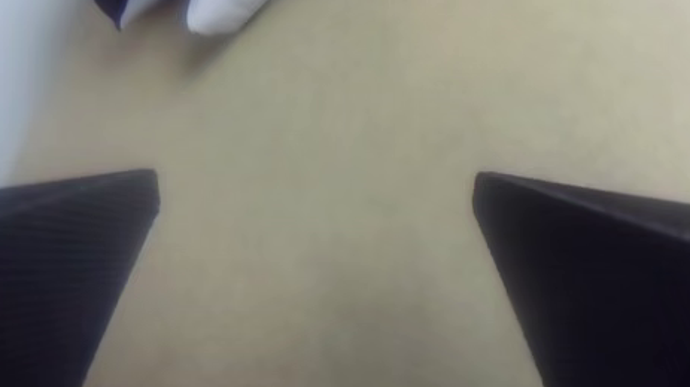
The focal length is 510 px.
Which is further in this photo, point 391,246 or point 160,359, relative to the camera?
point 160,359

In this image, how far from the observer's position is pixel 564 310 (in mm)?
79

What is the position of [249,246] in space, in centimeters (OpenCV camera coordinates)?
(-3.2, 1.9, 17.4)

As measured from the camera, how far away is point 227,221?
7.18 inches

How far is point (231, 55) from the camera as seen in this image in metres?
0.200

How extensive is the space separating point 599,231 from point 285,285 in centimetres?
11.1

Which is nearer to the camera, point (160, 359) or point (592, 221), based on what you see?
point (592, 221)

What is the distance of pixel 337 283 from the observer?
0.150 metres

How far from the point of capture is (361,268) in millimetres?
147

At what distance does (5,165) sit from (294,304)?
0.339m

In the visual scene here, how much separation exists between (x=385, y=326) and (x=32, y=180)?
0.287m

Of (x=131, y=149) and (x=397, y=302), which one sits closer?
(x=397, y=302)

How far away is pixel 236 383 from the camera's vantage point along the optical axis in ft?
0.547

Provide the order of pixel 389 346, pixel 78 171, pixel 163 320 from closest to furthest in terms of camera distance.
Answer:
pixel 389 346 < pixel 163 320 < pixel 78 171

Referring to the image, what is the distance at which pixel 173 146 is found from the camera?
211 mm

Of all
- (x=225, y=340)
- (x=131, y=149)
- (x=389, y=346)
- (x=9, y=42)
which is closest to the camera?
(x=389, y=346)

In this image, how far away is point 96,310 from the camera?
0.085 meters

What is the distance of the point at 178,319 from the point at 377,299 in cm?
9.0

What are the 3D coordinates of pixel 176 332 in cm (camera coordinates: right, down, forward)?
(-6.4, 5.8, 18.9)

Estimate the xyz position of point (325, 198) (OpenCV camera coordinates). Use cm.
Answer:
(-0.6, 0.2, 15.8)

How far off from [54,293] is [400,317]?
91 millimetres

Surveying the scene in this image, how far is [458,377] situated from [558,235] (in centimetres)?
6.2

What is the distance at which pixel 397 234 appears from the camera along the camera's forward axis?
0.140 metres
